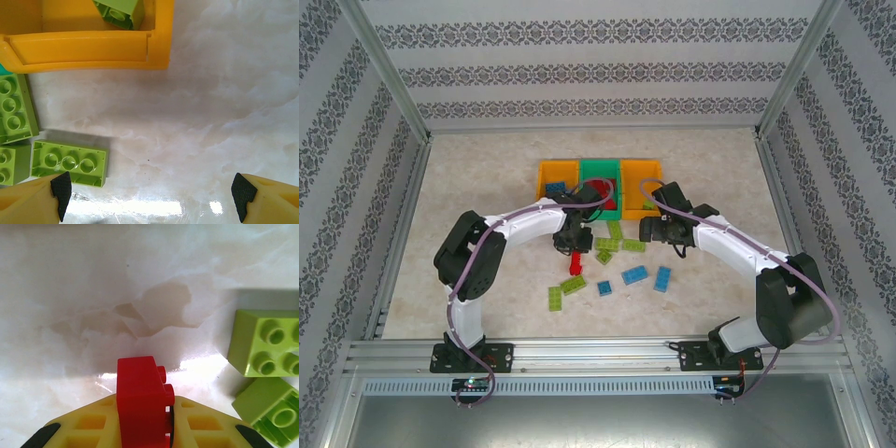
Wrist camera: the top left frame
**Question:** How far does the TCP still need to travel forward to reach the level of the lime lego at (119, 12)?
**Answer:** 86 millimeters forward.

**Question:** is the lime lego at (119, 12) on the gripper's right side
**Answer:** no

